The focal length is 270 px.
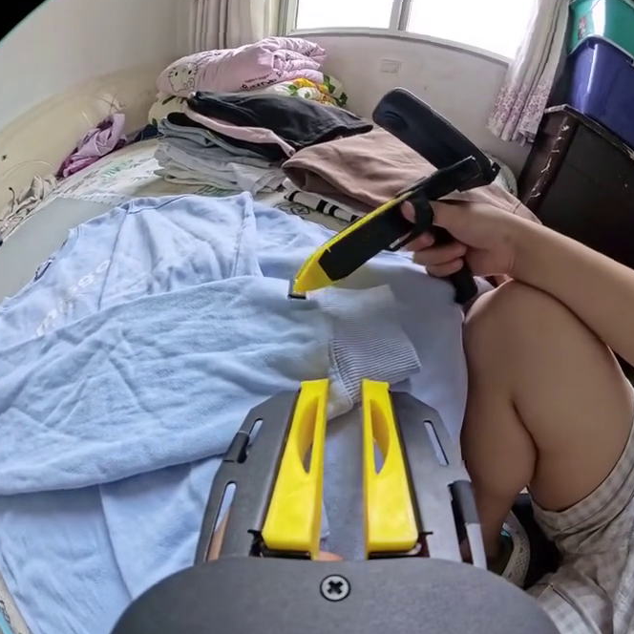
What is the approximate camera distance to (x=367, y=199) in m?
0.402

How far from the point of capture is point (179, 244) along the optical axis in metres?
0.341

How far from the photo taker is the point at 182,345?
222 millimetres

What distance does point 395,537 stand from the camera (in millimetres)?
48

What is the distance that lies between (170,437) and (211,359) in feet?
0.225

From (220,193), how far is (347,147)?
265 mm

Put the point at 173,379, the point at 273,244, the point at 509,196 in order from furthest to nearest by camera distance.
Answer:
1. the point at 509,196
2. the point at 273,244
3. the point at 173,379

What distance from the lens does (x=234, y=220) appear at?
1.266 ft

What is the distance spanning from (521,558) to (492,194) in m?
0.650

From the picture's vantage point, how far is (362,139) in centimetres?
49.6

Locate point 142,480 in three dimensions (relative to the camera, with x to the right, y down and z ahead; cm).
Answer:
(-13.1, 10.9, 14.7)

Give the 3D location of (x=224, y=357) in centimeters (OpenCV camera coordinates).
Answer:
(-7.3, 3.0, 20.6)

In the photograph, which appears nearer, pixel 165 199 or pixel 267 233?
pixel 267 233

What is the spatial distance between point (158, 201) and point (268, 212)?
245 millimetres

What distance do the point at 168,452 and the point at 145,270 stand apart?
250 mm

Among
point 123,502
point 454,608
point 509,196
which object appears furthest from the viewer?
point 509,196

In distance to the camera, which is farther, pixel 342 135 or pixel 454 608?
pixel 342 135

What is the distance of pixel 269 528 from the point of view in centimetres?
5.3

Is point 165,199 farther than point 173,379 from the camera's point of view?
Yes

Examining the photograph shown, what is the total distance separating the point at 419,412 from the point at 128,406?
0.222 meters

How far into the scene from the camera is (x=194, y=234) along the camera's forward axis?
1.176ft

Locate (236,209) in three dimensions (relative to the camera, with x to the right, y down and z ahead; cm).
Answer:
(-12.9, -17.4, 41.2)

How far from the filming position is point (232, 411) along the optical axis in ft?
0.582
